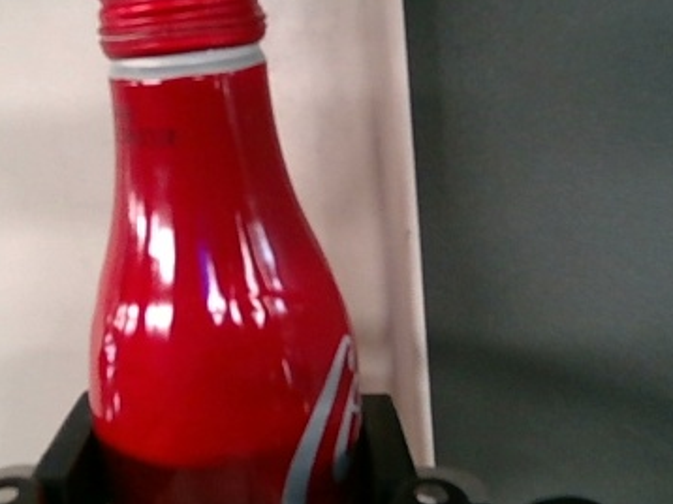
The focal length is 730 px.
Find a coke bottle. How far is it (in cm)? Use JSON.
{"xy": [224, 399], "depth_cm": 11.8}
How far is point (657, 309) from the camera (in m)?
0.168
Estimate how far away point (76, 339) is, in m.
0.208
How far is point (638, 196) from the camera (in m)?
0.164
